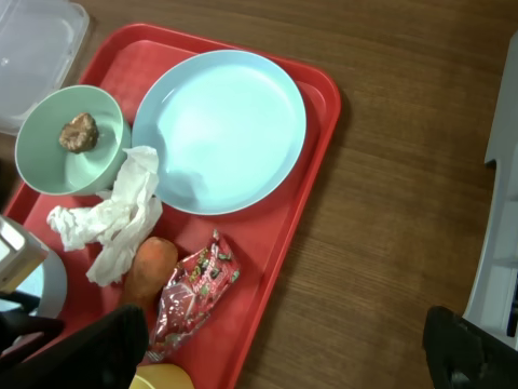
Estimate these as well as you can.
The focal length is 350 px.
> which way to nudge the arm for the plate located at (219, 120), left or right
For the plate located at (219, 120), it's left.
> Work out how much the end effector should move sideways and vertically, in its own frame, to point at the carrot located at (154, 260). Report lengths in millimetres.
You'd move 116 millimetres left and 115 millimetres down.
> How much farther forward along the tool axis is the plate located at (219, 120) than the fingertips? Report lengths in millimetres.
The plate located at (219, 120) is 309 millimetres ahead.
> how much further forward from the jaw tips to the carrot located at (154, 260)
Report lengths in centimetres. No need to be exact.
Around 19 centimetres forward.
